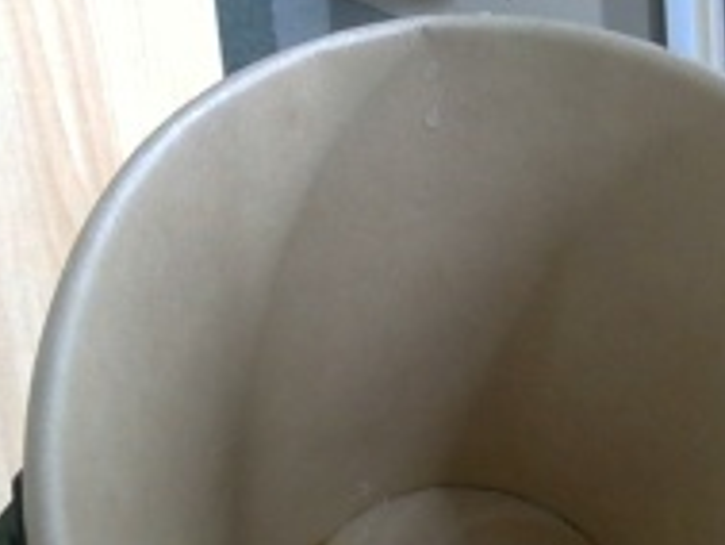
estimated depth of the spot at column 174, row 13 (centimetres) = 42
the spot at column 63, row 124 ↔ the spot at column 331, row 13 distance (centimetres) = 146
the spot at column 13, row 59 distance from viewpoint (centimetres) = 34
